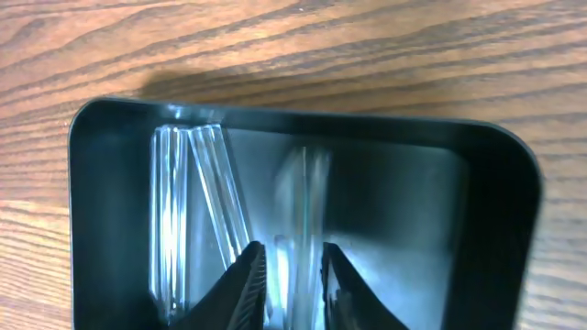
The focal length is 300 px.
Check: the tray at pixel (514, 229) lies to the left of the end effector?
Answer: No.
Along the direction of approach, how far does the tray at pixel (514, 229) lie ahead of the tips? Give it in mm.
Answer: 12
